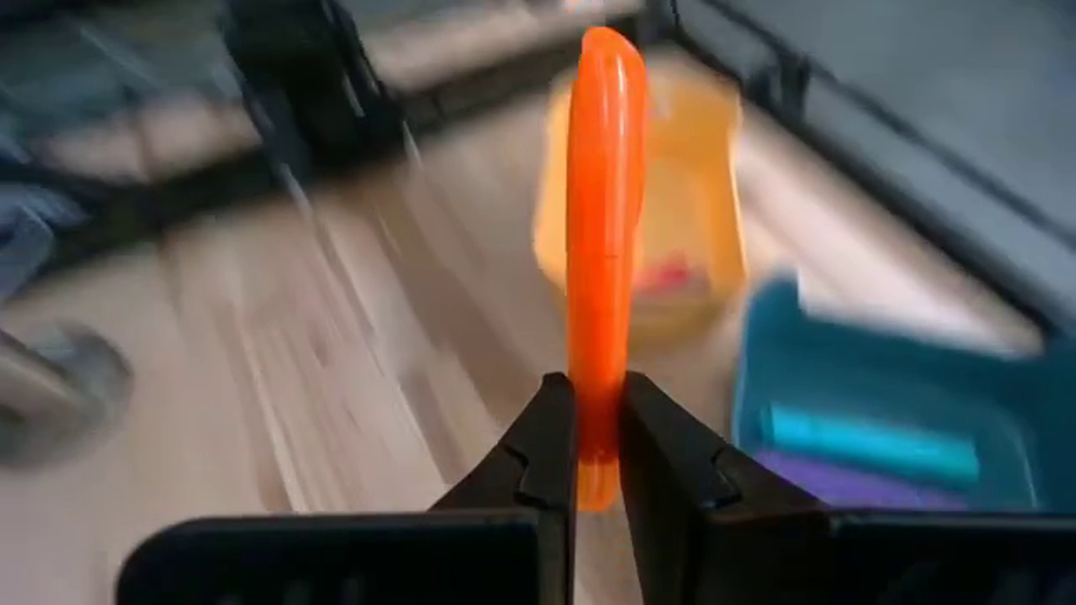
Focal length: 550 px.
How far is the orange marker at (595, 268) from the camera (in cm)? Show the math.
Physical span ≈ 1.2 cm
Endpoints: (567, 267), (633, 270)
Span in pixels = √((633 - 567)² + (270 - 267)²) = 66 px
Depth = focal length × physical span / span in pixels = 550 × 1.2 / 66 = 10.0 cm
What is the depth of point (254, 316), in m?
0.41
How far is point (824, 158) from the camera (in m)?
0.48
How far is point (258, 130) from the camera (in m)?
0.50
